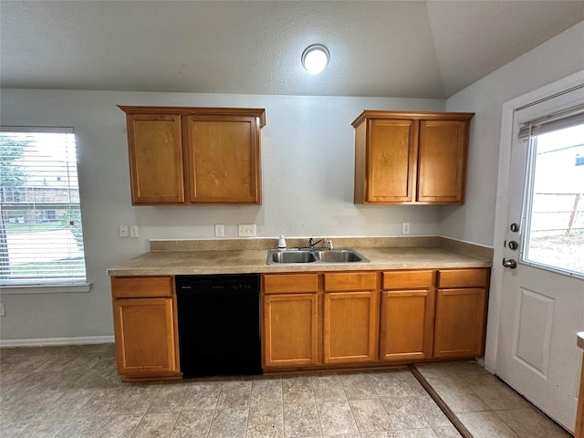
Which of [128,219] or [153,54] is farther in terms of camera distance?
[128,219]

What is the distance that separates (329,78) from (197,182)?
1.50 meters

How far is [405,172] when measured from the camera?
2195mm

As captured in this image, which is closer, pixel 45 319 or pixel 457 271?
pixel 457 271

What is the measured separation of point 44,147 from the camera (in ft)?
7.43

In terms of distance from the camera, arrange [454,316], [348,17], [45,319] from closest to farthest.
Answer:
1. [348,17]
2. [454,316]
3. [45,319]

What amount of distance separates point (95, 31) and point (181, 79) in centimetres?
61

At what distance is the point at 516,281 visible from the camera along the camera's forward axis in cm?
180

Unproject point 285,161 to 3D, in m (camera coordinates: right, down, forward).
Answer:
(-0.07, -0.58, 2.45)

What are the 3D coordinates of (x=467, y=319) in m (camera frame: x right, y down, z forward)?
(1.45, 0.83, 2.02)

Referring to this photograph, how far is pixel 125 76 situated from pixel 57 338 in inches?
102

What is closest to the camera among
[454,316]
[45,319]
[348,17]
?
[348,17]

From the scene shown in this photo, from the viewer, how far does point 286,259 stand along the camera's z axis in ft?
7.80

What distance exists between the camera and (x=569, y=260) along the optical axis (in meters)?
1.47

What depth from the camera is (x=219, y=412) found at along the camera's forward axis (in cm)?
162

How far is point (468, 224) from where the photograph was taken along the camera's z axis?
2219 mm

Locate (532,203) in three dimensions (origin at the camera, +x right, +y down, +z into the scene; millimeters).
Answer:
(1668, -111, 1689)

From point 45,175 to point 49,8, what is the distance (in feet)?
4.56

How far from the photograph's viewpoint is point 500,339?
1.91m

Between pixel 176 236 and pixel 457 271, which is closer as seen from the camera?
pixel 457 271

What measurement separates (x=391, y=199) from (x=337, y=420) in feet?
5.64

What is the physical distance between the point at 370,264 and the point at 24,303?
326cm

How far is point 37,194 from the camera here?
7.49ft
